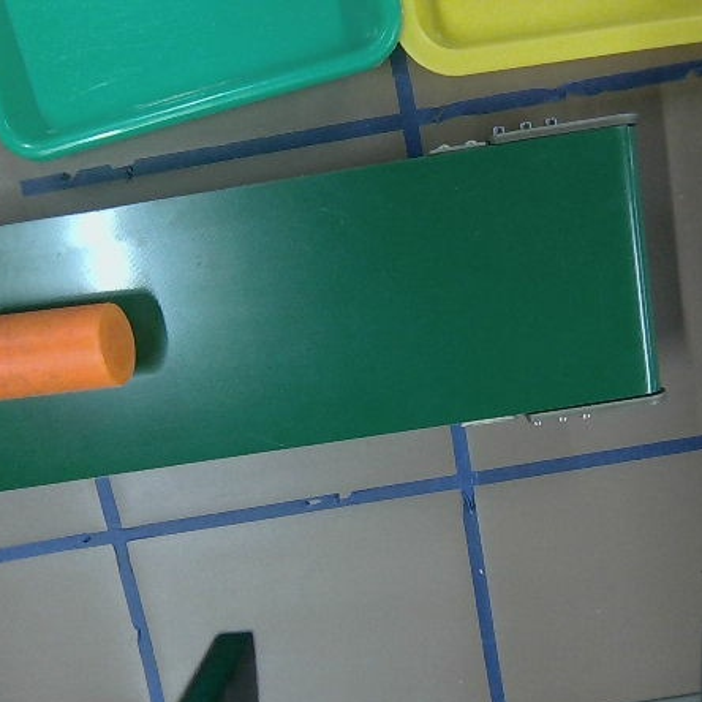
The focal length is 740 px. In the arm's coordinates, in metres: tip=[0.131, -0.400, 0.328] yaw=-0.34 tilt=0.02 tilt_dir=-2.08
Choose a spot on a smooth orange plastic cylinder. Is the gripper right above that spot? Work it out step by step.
Smooth orange plastic cylinder: pixel (75, 348)
Going straight down, the gripper lands at: (444, 421)
Offset right in the picture ~ -0.191 m
Offset up in the picture ~ 0.049 m
Picture right, in the arm's axes = (cos(yaw), sin(yaw)) = (cos(-0.34), sin(-0.34)) = (0.943, -0.333)
Picture up, in the arm's axes = (-sin(yaw), cos(yaw)) = (0.333, 0.943)
Move = offset right * picture right + offset up * picture up = -0.191 * (0.943, -0.333) + 0.049 * (0.333, 0.943) = (-0.164, 0.110) m
Goal = tip + move = (0.131, -0.400) + (-0.164, 0.110) = (-0.033, -0.290) m
Length of the move = sqrt((-0.164)**2 + 0.110**2) = 0.197 m
Lined up (within 0.02 m)? 0.197 >= 0.02, so no
